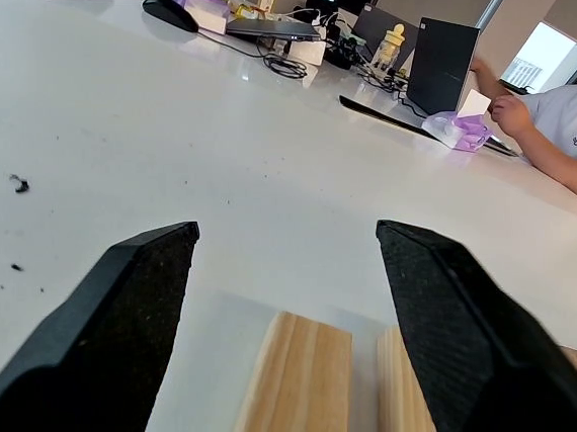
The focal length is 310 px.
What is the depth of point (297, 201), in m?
0.240
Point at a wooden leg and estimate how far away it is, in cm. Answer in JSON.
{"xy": [300, 386], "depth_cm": 10.8}
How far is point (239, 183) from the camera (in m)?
0.228
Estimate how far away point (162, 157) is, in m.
0.217
